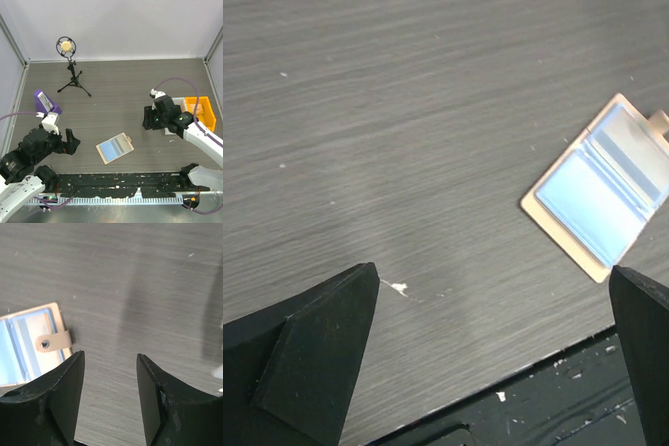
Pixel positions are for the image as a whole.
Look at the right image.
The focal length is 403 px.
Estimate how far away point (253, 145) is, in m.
0.298
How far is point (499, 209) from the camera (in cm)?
34.5
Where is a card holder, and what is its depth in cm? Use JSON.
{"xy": [605, 184], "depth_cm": 36.9}
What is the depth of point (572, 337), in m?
0.349
